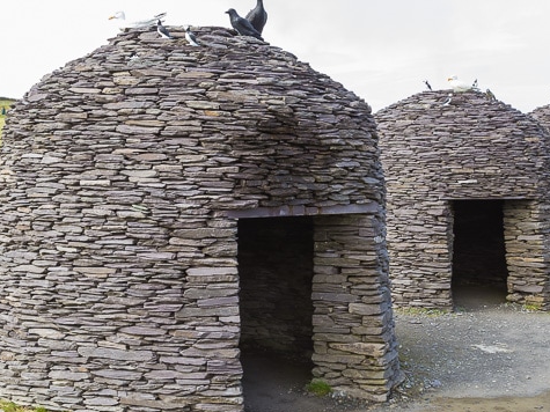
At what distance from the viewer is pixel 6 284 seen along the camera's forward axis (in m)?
9.05

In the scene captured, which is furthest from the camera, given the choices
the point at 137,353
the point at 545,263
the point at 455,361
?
the point at 545,263

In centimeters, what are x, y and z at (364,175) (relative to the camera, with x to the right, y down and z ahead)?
(115, -40, 928)

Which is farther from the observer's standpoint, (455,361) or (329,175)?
(455,361)

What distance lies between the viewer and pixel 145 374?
27.0ft

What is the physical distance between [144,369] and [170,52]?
12.4 ft

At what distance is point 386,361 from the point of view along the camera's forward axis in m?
9.49

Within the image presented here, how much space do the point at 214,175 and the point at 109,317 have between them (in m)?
2.02

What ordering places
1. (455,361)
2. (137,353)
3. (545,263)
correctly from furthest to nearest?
(545,263)
(455,361)
(137,353)

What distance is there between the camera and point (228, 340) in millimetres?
8186

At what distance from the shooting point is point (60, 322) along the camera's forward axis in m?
8.54

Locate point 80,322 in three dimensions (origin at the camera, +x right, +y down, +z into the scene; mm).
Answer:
(-2242, 1343, 8456)

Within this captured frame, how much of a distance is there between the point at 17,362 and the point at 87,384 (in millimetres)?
1031

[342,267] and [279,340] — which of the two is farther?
[279,340]

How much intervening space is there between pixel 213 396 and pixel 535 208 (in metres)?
9.58

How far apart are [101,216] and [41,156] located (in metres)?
1.18

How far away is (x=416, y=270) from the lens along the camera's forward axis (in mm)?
15242

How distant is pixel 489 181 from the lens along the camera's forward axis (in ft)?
49.3

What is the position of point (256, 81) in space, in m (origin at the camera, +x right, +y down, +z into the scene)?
(-0.22, -1.49, 8.67)

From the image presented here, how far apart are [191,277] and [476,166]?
28.9ft

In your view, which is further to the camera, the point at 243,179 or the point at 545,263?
the point at 545,263

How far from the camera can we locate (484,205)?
17.9 m

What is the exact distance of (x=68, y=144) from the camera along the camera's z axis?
867 centimetres
